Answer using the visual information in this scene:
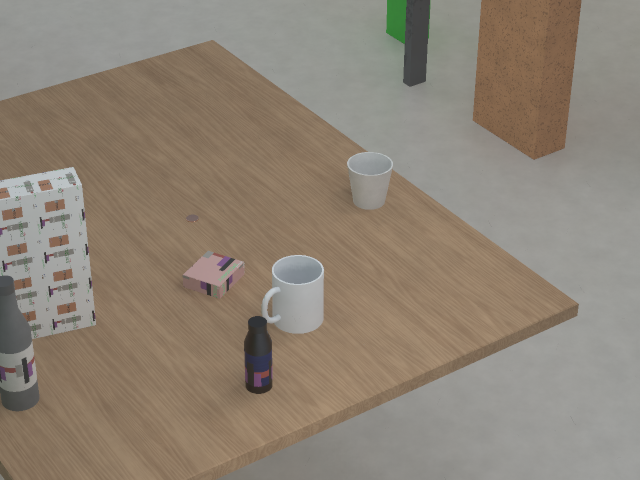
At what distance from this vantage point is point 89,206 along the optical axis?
9.153ft

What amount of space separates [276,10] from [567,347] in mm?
2061

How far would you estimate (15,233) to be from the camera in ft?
7.626

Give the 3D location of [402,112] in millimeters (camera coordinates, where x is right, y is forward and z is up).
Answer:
(257, 4535, 397)

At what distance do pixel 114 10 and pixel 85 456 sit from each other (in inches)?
124.62

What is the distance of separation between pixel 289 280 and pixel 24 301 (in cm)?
44.8

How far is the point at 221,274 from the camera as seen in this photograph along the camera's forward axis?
2558 mm

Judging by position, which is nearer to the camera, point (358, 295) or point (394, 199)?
point (358, 295)

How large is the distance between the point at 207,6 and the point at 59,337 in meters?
2.895

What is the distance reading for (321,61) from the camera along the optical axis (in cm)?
482.0

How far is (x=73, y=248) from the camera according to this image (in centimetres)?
238.0

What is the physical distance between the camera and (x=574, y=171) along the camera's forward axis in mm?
4246

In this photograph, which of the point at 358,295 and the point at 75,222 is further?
the point at 358,295

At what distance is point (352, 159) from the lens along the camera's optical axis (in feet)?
9.136

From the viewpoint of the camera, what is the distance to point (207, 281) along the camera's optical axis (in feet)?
8.333

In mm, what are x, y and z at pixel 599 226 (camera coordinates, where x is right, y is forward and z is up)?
(770, 4005, 37)

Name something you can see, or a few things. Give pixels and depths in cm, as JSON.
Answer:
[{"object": "bottle", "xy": [258, 356], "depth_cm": 228.9}]

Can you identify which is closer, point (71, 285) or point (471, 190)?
point (71, 285)
